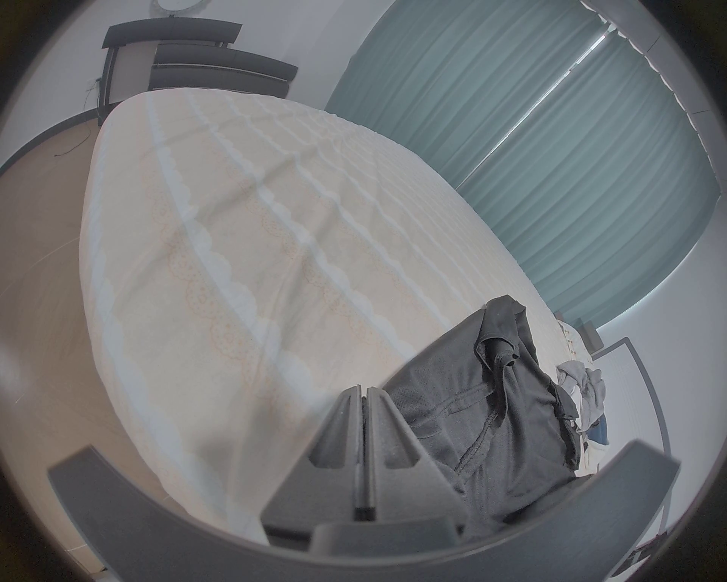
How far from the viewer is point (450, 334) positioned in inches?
7.47

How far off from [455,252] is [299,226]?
0.976 feet

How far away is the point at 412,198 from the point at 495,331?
0.311 metres

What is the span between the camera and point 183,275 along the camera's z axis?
93mm

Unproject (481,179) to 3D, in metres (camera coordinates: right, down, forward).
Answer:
(0.889, -0.836, 1.208)

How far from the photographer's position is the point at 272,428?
0.265 feet

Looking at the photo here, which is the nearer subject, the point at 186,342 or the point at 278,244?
the point at 186,342

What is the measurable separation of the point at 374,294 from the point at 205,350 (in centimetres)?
13.1

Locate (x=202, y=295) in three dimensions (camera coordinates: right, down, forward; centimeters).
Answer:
(-9.3, 0.3, 9.5)

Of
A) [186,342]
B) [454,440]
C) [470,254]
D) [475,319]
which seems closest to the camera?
[186,342]

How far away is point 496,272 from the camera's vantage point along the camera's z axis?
47.2 cm

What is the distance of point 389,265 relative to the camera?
8.20 inches

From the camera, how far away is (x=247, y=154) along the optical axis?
0.591 ft

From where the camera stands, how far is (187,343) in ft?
0.258

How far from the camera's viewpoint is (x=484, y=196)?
1.253 meters

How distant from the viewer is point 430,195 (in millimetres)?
514

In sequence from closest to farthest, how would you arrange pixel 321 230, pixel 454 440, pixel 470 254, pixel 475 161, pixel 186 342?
pixel 186 342, pixel 454 440, pixel 321 230, pixel 470 254, pixel 475 161

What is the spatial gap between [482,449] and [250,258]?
24.0cm

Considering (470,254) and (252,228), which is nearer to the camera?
(252,228)

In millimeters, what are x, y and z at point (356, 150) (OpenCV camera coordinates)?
(-15, -326, 396)

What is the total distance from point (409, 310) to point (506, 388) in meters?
0.150

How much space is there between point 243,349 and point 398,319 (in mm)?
123

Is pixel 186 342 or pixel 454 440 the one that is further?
pixel 454 440
